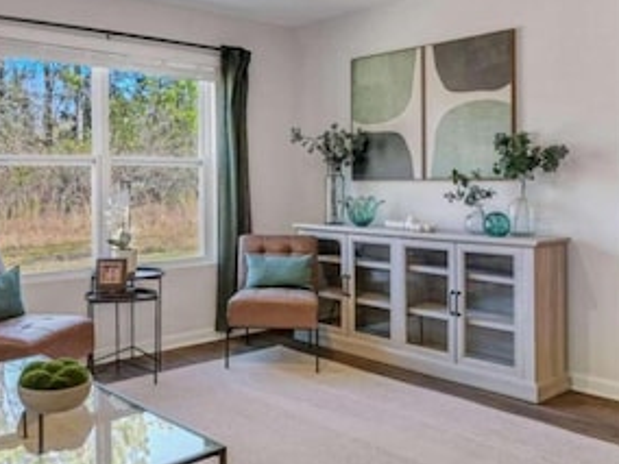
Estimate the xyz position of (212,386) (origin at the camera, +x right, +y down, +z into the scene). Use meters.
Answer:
(-0.58, 0.90, 3.83)

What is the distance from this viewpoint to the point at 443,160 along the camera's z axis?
454cm

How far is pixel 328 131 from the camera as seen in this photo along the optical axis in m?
5.21

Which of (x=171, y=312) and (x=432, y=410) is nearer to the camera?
(x=432, y=410)

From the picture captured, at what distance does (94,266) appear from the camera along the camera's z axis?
4105mm

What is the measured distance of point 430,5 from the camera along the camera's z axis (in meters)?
4.53

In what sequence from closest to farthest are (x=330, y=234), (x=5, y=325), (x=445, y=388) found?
(x=5, y=325), (x=445, y=388), (x=330, y=234)

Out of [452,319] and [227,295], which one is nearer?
[452,319]

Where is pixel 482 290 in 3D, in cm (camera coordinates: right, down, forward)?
(99, 34, 407)

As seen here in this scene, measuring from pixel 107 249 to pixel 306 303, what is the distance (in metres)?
1.37

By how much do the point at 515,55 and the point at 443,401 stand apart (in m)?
2.10

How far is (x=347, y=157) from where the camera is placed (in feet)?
16.5

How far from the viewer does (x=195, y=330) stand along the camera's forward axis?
4818 millimetres

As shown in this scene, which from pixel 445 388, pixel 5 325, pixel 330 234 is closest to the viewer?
pixel 5 325

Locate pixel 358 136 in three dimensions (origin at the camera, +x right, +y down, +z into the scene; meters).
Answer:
(0.34, -0.73, 4.99)

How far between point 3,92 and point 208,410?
2258 mm

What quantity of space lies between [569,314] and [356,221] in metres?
1.48

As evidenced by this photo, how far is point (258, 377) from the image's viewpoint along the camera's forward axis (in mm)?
4020

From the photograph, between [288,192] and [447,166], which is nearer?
[447,166]

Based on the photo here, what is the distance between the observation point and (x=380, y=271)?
14.9 ft

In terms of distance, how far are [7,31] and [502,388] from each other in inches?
139

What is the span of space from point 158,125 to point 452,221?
7.00 feet

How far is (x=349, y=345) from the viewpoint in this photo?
470cm
